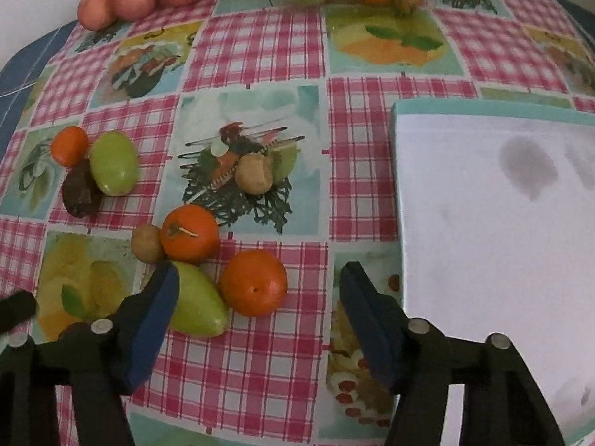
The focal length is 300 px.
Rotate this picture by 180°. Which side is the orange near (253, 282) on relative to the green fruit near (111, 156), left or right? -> left
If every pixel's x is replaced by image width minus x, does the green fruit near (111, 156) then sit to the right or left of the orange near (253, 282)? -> right
